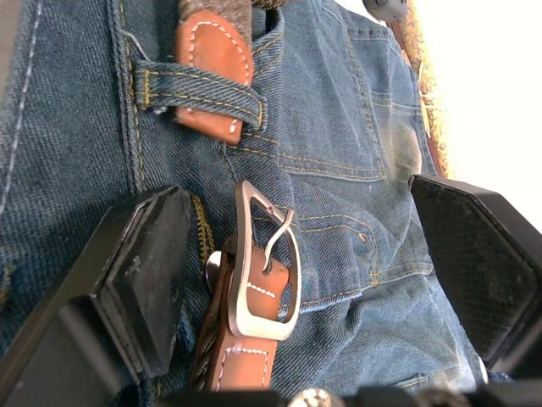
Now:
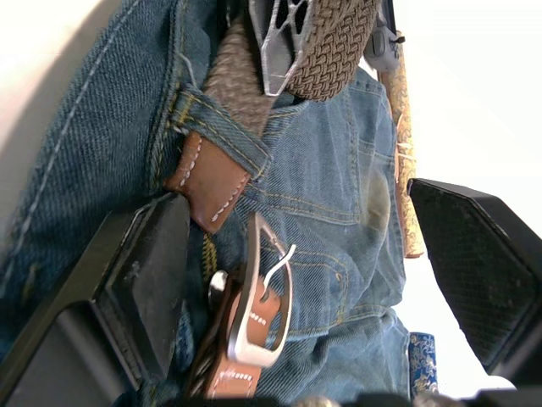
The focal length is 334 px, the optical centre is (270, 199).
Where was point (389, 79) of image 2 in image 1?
[400, 28]
